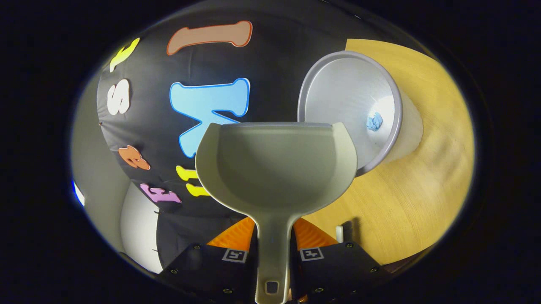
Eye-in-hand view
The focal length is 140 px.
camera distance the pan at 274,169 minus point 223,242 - 5.3 cm
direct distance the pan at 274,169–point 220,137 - 7.1 cm
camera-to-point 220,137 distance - 14.2 cm
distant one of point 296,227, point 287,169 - point 287,169
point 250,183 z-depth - 12.7 cm
